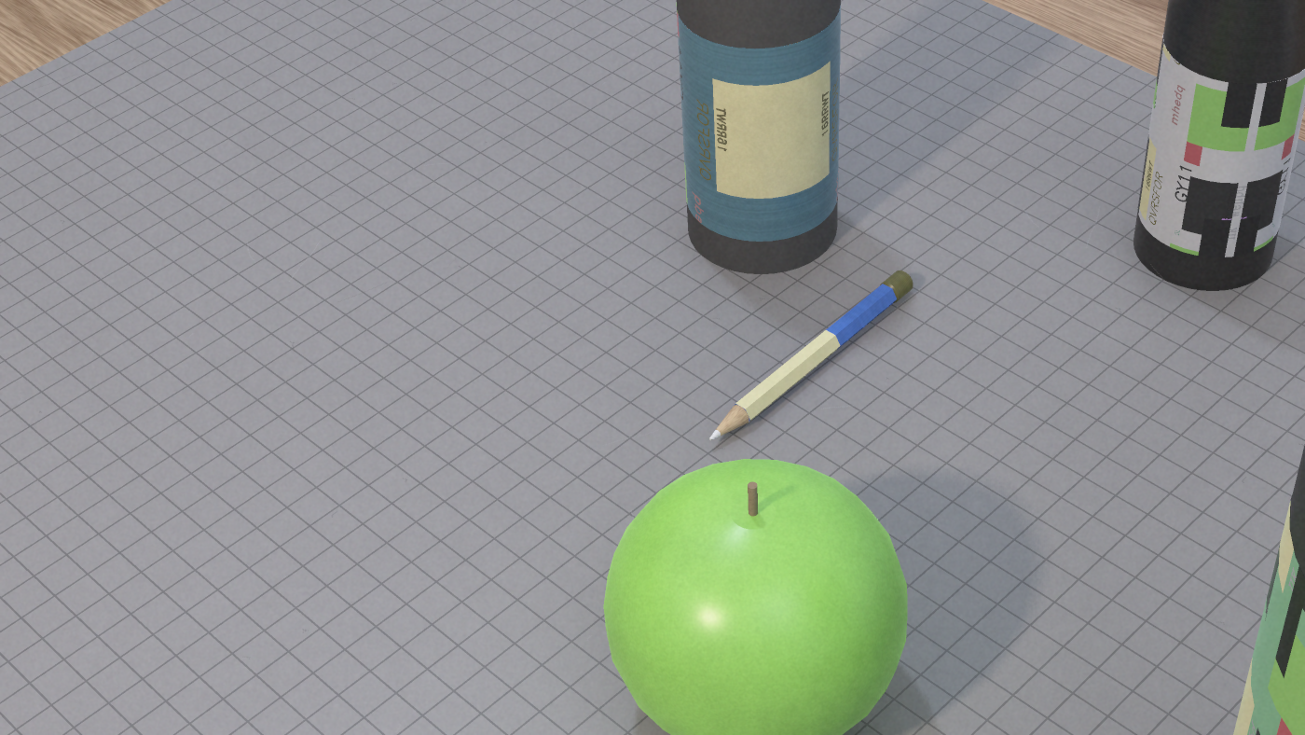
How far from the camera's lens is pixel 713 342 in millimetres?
669

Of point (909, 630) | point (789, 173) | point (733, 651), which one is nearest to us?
point (733, 651)

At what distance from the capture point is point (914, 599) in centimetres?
58.1

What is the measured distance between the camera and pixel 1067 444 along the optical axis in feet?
2.050

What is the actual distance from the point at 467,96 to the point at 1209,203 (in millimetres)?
296

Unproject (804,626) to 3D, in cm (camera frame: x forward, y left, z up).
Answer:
(49.4, -3.8, -6.5)

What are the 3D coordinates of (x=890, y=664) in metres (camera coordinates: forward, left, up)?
(0.515, -0.062, -0.078)

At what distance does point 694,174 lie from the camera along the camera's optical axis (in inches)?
26.82

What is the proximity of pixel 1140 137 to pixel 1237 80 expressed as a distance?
0.124m

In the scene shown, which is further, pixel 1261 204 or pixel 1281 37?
pixel 1261 204

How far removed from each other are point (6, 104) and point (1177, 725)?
0.522 metres

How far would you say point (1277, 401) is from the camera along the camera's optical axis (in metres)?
0.634

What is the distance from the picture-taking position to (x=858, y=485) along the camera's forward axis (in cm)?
61.6

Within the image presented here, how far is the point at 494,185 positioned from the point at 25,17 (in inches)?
63.93

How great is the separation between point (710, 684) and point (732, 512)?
0.044 metres

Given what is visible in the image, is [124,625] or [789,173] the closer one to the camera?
[124,625]

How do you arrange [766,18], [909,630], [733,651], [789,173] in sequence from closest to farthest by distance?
[733,651], [909,630], [766,18], [789,173]

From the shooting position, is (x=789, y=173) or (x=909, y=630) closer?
(x=909, y=630)

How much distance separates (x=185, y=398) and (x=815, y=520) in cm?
25.4

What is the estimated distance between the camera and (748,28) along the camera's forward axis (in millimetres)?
625

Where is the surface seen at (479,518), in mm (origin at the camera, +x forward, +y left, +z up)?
(615, 54, -47)

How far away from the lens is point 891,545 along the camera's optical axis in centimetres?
52.6

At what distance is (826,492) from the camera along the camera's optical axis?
519 mm
